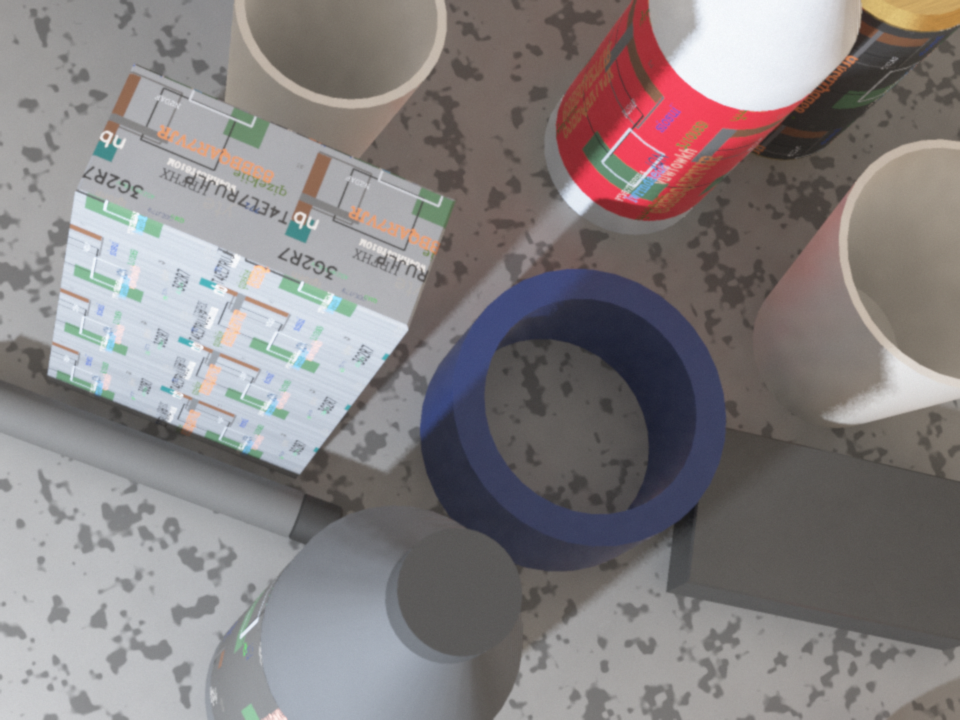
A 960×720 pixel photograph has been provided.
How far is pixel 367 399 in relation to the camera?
653 millimetres

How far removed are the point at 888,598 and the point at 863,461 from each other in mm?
51

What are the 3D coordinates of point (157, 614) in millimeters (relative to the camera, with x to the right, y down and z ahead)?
(-108, 85, 612)

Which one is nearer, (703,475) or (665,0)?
(665,0)

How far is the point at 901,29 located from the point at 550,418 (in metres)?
0.18

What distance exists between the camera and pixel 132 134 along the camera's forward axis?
1.542ft

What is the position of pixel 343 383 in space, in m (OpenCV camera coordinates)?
(-0.040, 0.007, 0.530)

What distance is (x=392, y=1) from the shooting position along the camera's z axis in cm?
60.5

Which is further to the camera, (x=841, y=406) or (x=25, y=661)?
(x=841, y=406)

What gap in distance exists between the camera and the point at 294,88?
0.56m

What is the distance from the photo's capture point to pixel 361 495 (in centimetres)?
64.2

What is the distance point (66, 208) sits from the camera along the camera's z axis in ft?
2.11

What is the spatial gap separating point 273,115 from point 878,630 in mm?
288

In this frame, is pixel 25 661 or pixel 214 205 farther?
pixel 25 661

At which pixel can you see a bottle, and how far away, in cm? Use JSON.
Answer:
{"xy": [377, 627], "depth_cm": 44.3}

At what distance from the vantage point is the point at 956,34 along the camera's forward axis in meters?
0.77

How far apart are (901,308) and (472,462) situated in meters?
0.20

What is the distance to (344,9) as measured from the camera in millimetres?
623
